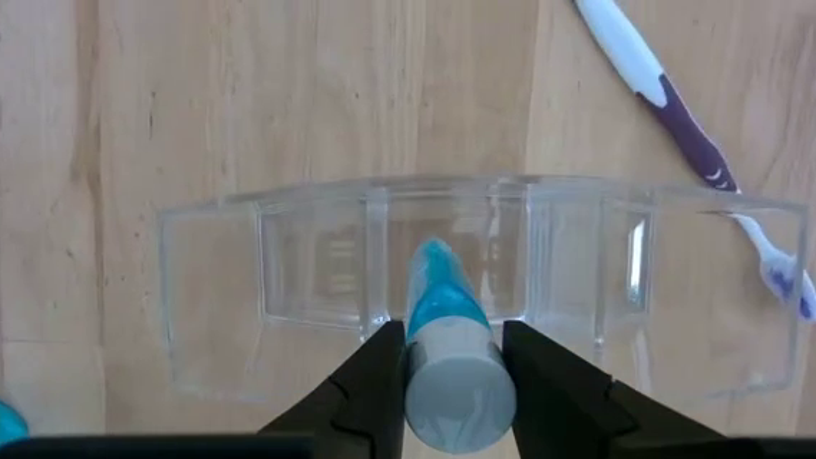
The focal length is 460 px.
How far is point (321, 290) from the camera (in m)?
0.209
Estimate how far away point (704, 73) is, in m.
0.197
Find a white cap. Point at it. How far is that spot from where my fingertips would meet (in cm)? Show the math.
Where the fingertips would meet: at (452, 338), depth ~ 10.9 cm
White cap: at (461, 403), depth ~ 8.5 cm
Ahead = object depth - fingertip depth = 8.5 - 10.9 = -2.4 cm
Right of the fingertips ~ -0.1 cm
Down from the fingertips ~ 0.8 cm
Total distance = sqrt(ahead**2 + right**2 + down**2) = sqrt((-2.4)**2 + (-0.1)**2 + 0.8**2) = 2.5 cm
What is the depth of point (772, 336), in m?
0.212
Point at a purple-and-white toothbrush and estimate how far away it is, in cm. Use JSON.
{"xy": [617, 36], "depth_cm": 19.2}
